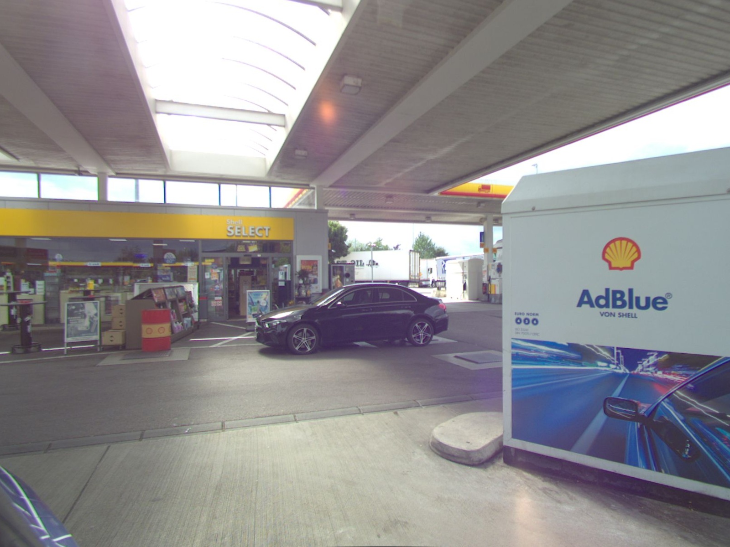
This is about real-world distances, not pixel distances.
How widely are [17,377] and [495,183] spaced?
1809 centimetres

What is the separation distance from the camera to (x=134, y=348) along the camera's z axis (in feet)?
34.5

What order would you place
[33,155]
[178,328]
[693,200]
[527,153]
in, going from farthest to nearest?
[33,155]
[178,328]
[527,153]
[693,200]

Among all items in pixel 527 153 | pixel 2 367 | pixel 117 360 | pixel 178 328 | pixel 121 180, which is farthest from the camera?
pixel 121 180

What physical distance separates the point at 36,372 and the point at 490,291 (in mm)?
21376

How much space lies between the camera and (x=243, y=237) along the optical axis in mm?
16481

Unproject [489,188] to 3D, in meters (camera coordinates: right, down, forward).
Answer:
(5.64, -3.76, 20.31)

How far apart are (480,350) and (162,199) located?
12.1m

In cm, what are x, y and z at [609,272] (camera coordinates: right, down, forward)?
(173, -1, 314)

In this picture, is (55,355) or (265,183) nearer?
(55,355)

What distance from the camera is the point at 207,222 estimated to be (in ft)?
52.8

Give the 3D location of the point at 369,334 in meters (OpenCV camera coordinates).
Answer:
(0.12, 1.30, 10.03)

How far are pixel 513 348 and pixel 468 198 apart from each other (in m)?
11.6

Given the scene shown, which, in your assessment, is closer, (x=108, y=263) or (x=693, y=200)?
(x=693, y=200)

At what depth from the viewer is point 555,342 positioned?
10.8 metres

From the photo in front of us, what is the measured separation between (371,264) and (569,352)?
34.8 metres

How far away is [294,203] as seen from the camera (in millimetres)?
20992

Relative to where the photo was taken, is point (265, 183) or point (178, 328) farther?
point (265, 183)

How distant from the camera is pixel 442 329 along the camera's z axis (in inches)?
416

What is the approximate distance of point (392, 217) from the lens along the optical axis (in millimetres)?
27359

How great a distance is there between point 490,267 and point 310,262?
40.0 ft

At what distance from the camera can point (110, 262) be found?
24714 mm

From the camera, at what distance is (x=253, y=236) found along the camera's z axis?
54.3 ft
